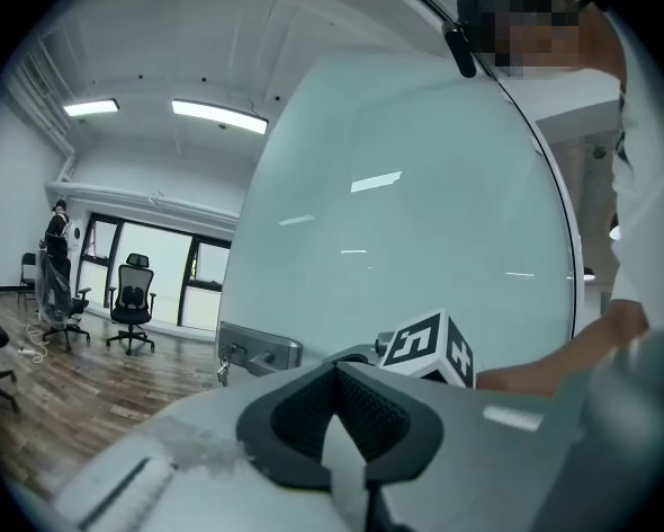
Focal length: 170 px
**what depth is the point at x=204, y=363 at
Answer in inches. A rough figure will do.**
66 in.

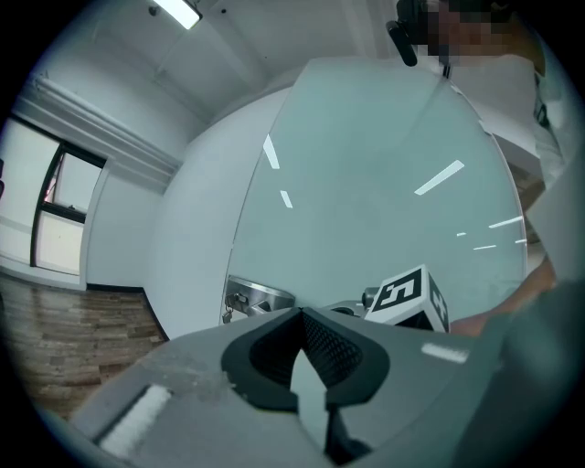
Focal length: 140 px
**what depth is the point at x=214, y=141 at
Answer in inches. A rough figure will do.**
44 in.

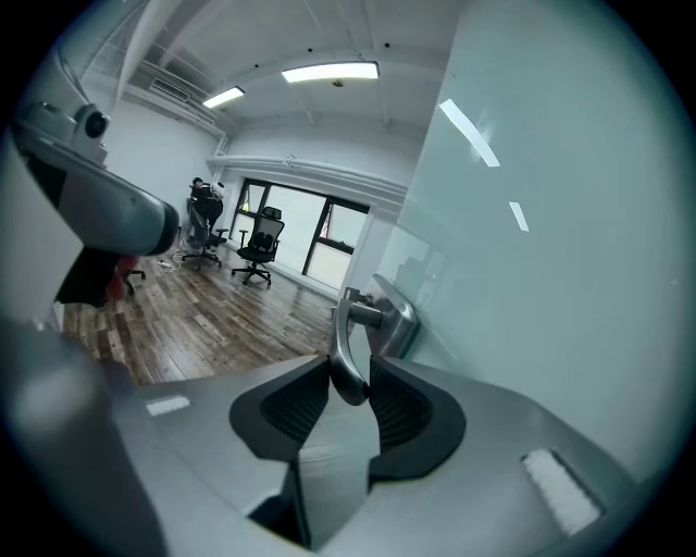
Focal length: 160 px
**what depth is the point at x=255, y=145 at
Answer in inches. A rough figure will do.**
116 in.

